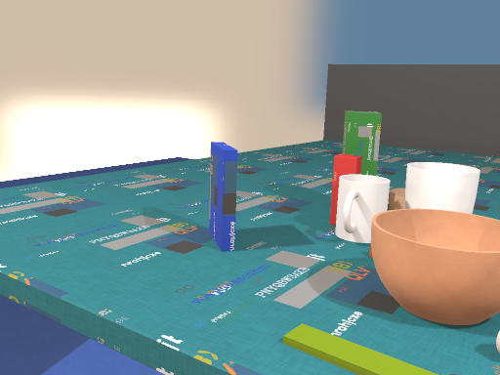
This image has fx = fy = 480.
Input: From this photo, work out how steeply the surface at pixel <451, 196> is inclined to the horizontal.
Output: 87°.
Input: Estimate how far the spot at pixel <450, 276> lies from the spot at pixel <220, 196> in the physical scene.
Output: 0.295 m.
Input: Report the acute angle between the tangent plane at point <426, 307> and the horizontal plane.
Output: 55°.
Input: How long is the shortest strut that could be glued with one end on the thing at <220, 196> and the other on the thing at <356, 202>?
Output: 0.141 m.
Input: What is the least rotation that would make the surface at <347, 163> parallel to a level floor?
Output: 90°.
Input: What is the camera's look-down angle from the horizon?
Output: 12°.
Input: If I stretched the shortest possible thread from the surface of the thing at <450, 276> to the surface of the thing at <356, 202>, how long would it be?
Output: 0.104 m.
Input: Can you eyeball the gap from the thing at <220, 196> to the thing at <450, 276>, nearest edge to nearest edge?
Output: 0.176 m.
